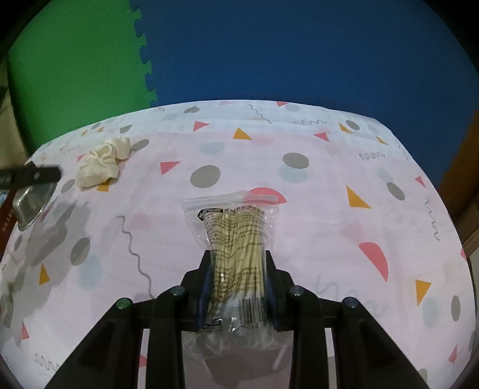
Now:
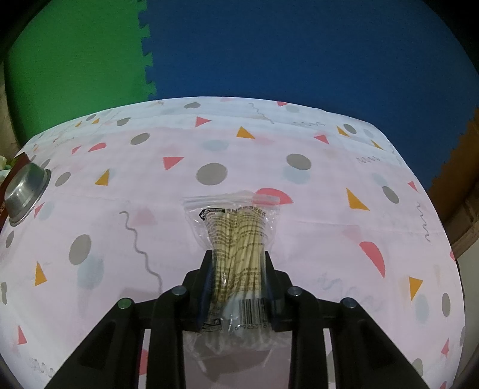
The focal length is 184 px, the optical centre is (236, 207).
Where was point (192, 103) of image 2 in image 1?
[191, 107]
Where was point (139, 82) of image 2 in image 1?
[140, 90]
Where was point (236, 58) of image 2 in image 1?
[233, 61]
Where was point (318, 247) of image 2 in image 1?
[313, 249]
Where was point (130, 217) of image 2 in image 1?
[126, 221]
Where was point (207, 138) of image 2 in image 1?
[205, 141]
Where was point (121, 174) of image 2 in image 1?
[121, 180]
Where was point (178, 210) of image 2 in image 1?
[172, 213]
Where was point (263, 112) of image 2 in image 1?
[262, 113]
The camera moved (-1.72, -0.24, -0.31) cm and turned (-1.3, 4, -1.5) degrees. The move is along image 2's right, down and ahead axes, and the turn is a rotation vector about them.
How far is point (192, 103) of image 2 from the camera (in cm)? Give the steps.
Match in image 1: (191, 107)
Lens distortion: too large to triangulate
Depth ≈ 30.5 cm
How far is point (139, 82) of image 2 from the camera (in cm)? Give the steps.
Match in image 1: (140, 90)
Lens distortion: too large to triangulate
Depth ≈ 30.9 cm
